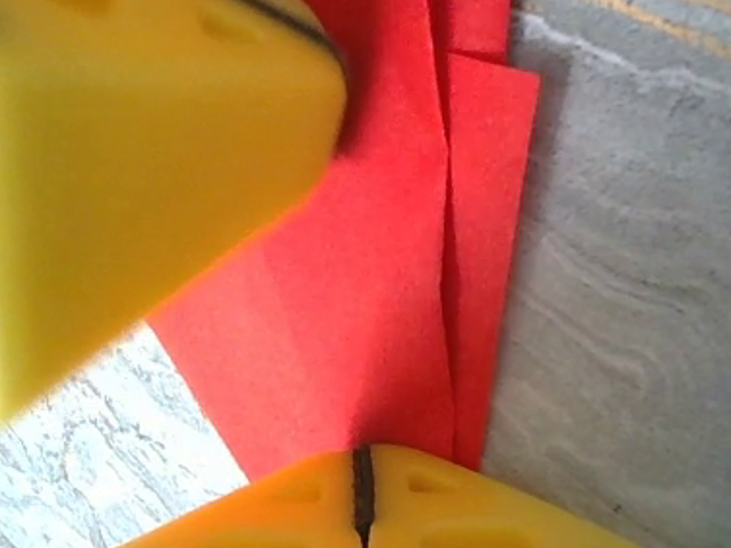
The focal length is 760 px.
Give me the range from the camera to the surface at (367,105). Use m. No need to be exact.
0.07 m.
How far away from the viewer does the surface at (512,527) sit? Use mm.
73 mm.
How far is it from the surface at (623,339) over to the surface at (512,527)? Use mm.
20 mm.
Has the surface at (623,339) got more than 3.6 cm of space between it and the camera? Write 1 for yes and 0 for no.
1
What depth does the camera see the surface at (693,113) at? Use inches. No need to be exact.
2 in.
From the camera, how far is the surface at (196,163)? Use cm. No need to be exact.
6 cm.
